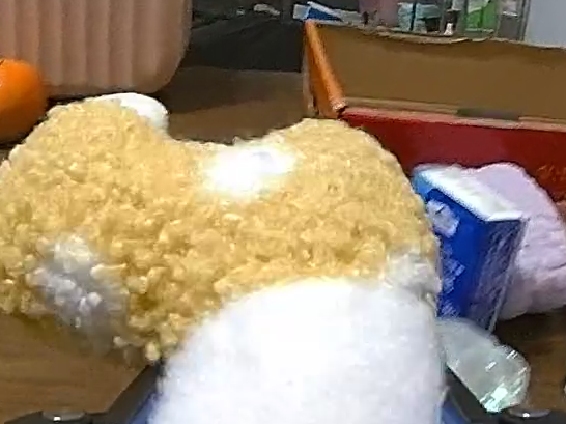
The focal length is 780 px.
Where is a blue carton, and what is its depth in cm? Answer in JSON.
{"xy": [478, 228], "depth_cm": 29.9}
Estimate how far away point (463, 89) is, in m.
0.639
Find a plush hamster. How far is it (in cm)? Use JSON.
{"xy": [271, 265], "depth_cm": 13.3}
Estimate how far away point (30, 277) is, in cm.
14.4
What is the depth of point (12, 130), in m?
0.497
